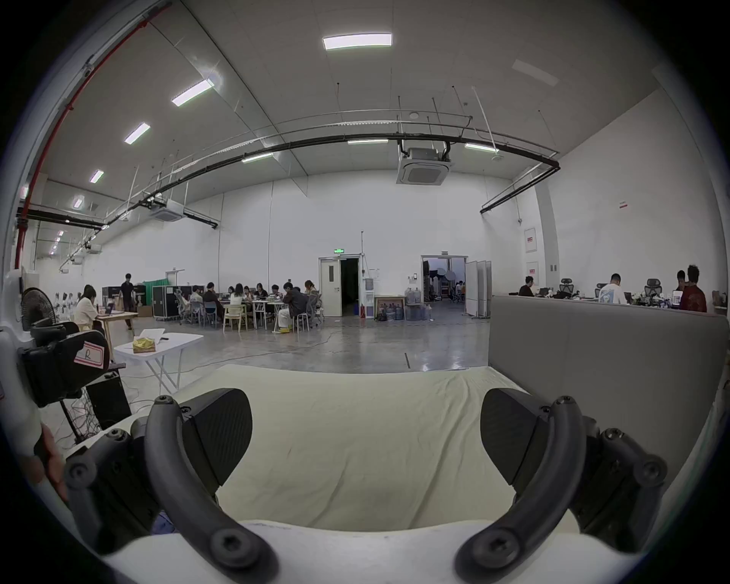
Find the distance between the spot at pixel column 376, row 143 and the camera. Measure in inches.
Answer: About 217.8 in from the camera.
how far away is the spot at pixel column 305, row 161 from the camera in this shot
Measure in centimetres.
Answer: Depth: 631.1 cm.
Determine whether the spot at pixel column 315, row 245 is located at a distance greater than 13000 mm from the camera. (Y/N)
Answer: N
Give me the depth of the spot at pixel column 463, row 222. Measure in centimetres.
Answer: 716.8 cm or so.
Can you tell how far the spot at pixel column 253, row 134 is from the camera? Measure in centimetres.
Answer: 422.9 cm, roughly.
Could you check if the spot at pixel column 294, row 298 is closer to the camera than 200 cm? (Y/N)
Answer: N
